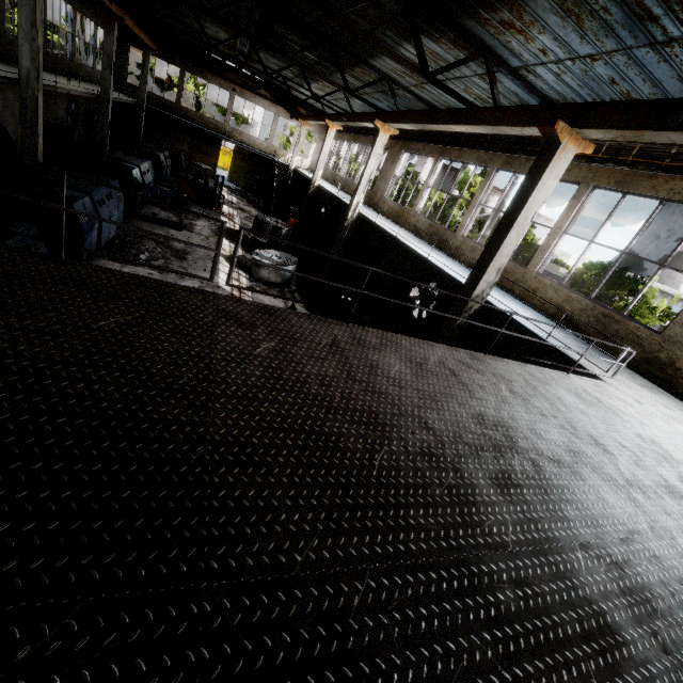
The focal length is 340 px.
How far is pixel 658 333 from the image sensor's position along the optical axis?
7.48 meters

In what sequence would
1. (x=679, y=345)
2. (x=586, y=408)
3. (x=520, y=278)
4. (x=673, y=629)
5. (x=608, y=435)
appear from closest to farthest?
(x=673, y=629)
(x=608, y=435)
(x=586, y=408)
(x=679, y=345)
(x=520, y=278)

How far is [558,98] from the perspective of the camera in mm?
10039

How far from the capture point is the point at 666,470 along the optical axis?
11.9ft

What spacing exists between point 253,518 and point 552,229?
11643 millimetres

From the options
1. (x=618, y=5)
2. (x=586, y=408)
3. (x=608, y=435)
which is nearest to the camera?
(x=608, y=435)

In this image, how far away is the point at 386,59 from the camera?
13070mm

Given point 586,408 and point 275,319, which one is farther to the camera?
point 586,408

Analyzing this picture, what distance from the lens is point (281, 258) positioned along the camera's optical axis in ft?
51.2

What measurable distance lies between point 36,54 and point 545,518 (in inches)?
699

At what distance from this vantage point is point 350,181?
2561 cm

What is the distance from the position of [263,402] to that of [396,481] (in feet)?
3.05

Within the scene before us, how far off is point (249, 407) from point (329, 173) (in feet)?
107

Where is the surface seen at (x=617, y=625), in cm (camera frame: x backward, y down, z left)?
(-170, 142, -138)

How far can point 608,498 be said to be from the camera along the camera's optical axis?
8.83 ft

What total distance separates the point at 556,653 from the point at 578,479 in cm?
166

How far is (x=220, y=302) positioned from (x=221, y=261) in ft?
44.3

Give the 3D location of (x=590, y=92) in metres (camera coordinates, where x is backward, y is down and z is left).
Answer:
(-8.95, -6.53, -6.53)

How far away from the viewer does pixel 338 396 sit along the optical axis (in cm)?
250

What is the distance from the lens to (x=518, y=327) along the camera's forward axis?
7.84 m

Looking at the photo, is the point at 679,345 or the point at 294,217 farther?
the point at 294,217

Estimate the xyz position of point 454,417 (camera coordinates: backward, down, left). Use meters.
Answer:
(-2.87, 0.64, -0.95)

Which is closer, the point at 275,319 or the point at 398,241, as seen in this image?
the point at 275,319
